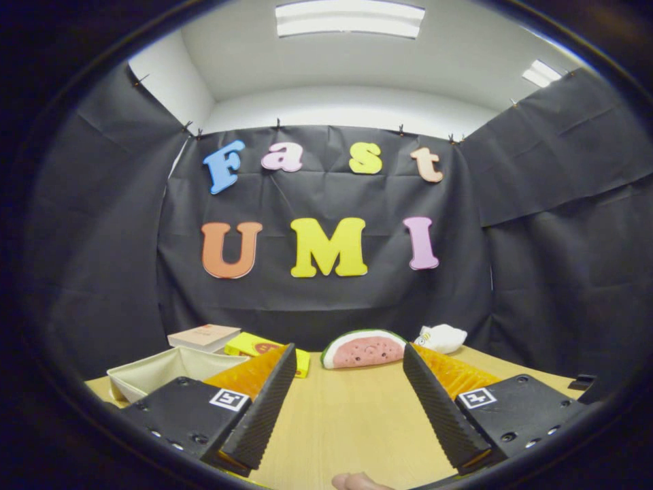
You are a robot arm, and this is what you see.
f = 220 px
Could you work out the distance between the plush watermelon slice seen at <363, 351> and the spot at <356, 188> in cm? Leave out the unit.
91.2
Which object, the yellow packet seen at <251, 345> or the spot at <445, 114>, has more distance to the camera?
spot at <445, 114>
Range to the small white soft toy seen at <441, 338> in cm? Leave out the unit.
60.2
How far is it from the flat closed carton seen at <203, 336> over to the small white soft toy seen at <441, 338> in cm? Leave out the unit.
81.5
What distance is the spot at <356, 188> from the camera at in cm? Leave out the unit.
114.3
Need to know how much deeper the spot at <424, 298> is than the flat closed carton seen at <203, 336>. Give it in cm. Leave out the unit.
38.2
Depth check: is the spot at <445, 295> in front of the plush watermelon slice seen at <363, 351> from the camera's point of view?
nope
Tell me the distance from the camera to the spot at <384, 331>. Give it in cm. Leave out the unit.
67.1
